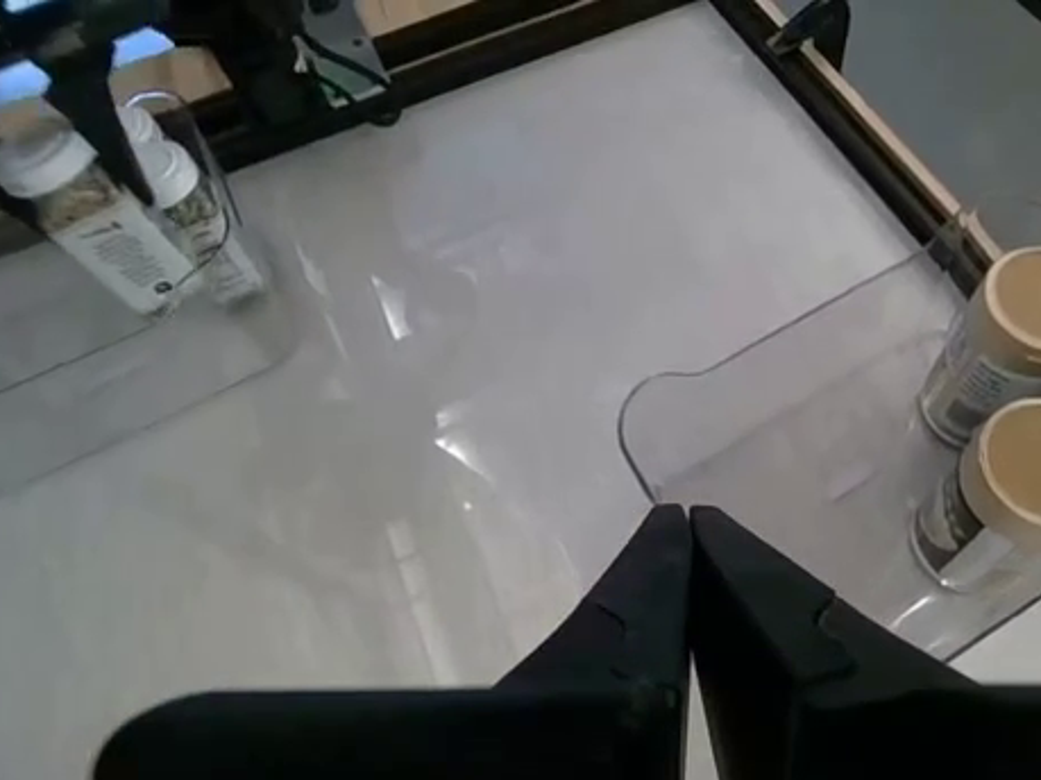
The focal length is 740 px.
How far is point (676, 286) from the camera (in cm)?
49.7
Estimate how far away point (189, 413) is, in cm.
47.8
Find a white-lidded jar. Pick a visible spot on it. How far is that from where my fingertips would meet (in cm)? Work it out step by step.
Where the fingertips would meet: pixel (692, 535), depth ≈ 10.9 cm
White-lidded jar: pixel (44, 168), depth ≈ 34.3 cm
Ahead = object depth - fingertip depth = 34.3 - 10.9 = 23.4 cm
Right of the fingertips ≈ -28.2 cm
Down from the fingertips ≈ -13.2 cm
Straight-line distance = √(ahead² + right² + down²) = √(23.4² + (-28.2)² + (-13.2)²) = 38.9 cm
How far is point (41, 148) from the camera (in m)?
0.34
